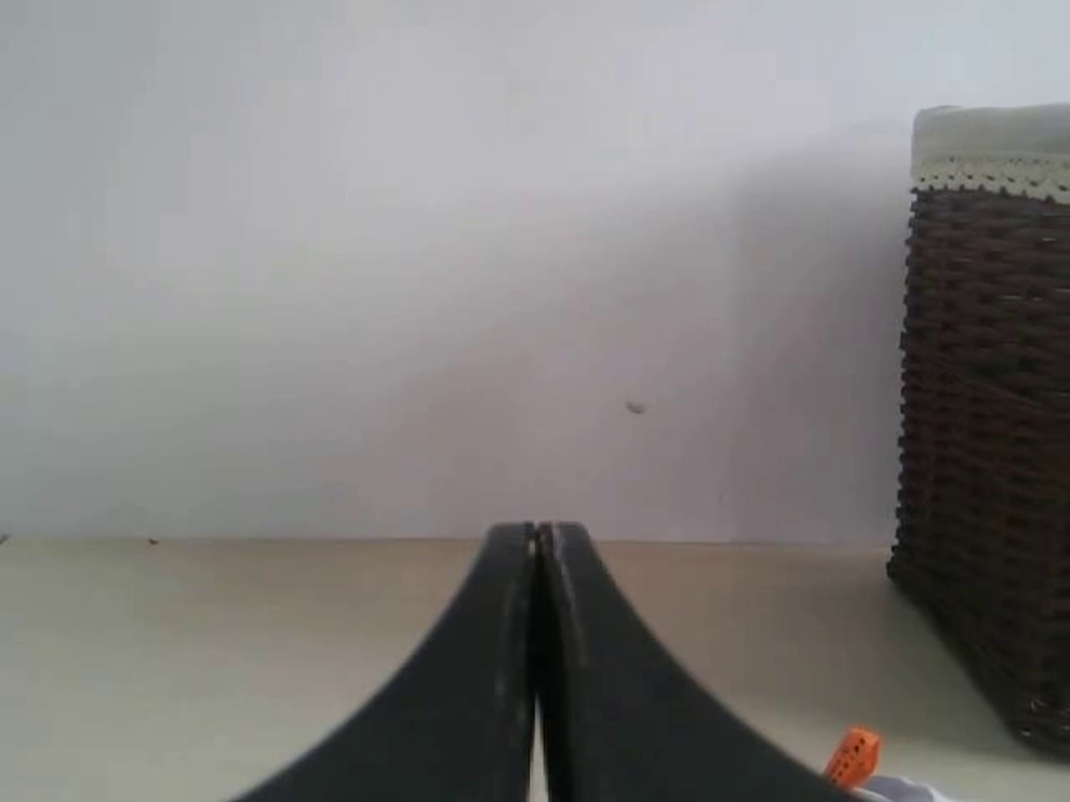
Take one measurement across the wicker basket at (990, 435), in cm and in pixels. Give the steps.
True span ≈ 36.0 cm
Opposite edges: (978, 109), (978, 684)
Span in the image = 684 - 109 = 575 px
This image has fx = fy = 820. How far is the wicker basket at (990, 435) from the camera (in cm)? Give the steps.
Distance = focal length × true span / span in the image = 820 × 36.0 / 575 = 51.3 cm
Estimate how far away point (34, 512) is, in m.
0.71
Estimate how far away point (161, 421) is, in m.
0.69
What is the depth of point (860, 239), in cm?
65.0
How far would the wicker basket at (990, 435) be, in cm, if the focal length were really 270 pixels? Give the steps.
Distance = focal length × true span / span in the image = 270 × 36.0 / 575 = 16.9 cm
